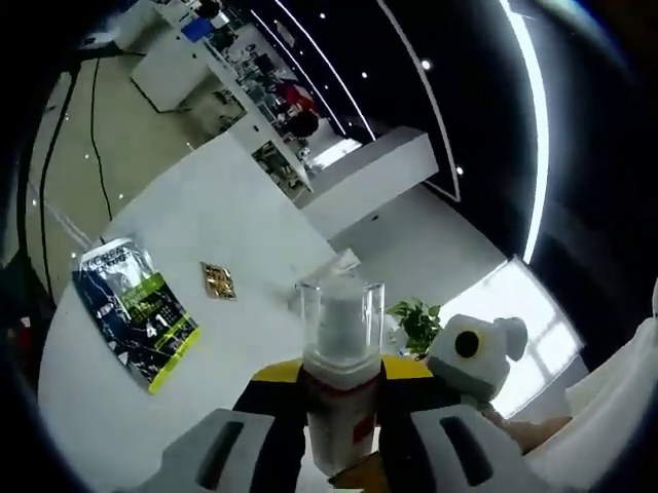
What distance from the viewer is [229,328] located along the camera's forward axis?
278mm

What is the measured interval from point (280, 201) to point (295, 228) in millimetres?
148

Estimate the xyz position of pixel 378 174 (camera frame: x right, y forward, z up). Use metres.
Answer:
(0.546, 2.759, 1.171)

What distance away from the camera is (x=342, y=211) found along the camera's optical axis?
299.3 cm

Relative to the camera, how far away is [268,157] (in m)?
2.979

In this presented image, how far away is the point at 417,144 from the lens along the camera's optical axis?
101.06 inches

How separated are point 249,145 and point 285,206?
1497 mm

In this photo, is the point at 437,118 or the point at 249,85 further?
the point at 249,85

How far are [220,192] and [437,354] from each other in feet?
1.781

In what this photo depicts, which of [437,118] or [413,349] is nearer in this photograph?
[413,349]

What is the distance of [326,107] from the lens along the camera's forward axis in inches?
190.63

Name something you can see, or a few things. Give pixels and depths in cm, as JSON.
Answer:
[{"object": "small gold packet", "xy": [218, 280], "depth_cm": 31.1}, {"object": "white table", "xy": [206, 205], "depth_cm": 37.9}, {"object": "white pump bottle", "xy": [340, 339], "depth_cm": 9.1}, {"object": "green plant", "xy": [416, 323], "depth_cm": 117.7}, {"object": "white tube", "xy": [330, 265], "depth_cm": 47.6}]

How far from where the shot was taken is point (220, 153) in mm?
569

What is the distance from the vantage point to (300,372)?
0.310 feet

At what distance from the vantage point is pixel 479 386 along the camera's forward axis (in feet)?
0.422

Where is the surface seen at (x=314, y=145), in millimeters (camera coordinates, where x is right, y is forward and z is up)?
(-636, 5041, 2973)

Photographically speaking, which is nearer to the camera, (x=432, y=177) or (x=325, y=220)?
(x=325, y=220)

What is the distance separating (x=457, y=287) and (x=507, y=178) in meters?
1.577
